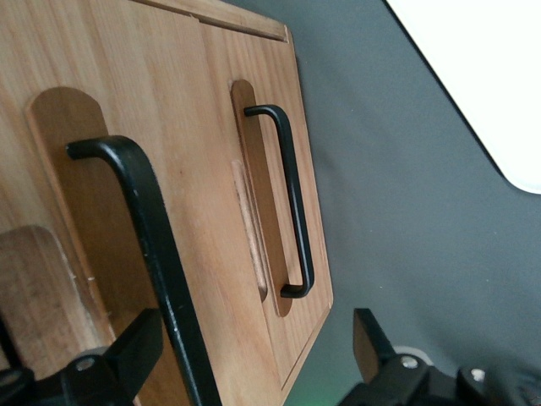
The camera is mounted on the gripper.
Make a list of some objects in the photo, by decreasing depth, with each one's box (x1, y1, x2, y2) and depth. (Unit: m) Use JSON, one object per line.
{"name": "white board", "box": [387, 0, 541, 194], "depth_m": 0.282}
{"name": "wooden cabinet", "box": [0, 0, 332, 406], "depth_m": 0.179}

